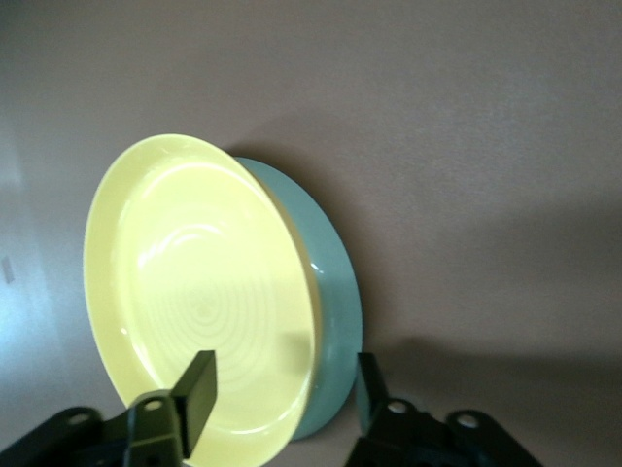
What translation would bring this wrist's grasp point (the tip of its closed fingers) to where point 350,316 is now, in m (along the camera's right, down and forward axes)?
(0.029, -0.020, 0.018)

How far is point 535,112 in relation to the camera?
14.0 cm

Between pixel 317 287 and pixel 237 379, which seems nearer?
pixel 317 287

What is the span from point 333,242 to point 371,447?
0.107 m

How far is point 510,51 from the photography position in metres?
0.142

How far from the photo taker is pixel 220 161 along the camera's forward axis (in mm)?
197

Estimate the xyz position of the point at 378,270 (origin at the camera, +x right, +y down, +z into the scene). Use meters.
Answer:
(0.031, 0.017, 0.181)

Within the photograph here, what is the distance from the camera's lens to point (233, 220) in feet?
0.670

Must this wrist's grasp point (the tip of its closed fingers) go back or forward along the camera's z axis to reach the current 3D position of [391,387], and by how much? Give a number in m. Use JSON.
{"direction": "forward", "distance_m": 0.020}

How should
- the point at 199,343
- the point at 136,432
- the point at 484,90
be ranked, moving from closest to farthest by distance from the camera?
the point at 136,432, the point at 484,90, the point at 199,343

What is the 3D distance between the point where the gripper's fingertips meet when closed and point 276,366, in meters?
0.036

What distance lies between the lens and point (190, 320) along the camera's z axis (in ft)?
0.762

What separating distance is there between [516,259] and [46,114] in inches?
15.62

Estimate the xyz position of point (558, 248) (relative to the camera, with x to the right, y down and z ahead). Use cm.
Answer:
(9.2, 0.5, 14.1)

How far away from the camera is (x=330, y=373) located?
6.94 inches

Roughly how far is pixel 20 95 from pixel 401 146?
0.391 m

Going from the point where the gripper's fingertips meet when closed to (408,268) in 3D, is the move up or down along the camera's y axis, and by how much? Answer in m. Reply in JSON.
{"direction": "up", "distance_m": 0.045}

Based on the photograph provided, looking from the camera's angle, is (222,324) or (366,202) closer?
(366,202)

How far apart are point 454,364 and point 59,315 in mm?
373

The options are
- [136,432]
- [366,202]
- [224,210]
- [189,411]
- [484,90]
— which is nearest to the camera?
[136,432]

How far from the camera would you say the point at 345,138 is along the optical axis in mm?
183

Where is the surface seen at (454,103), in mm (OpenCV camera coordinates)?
(58, -54, 155)

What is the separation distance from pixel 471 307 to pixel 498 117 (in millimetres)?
79

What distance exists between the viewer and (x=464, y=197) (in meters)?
0.157

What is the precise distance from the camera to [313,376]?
0.159m

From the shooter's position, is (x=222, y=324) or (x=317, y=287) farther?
(x=222, y=324)

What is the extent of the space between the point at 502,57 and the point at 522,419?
146mm
